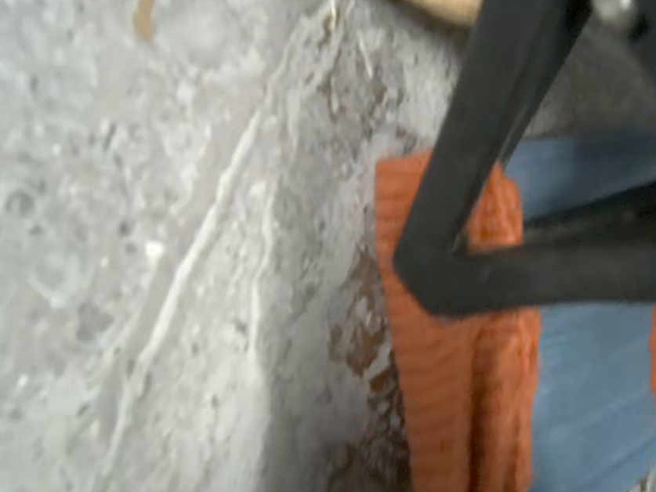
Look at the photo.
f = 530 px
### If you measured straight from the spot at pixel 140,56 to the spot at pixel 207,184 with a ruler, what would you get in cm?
roughly 2.2 cm

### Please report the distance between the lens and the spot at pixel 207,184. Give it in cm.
10.1 cm, roughly.

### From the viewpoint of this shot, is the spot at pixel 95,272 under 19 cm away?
Yep

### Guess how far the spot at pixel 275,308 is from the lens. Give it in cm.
Somewhere near 10.6 cm.

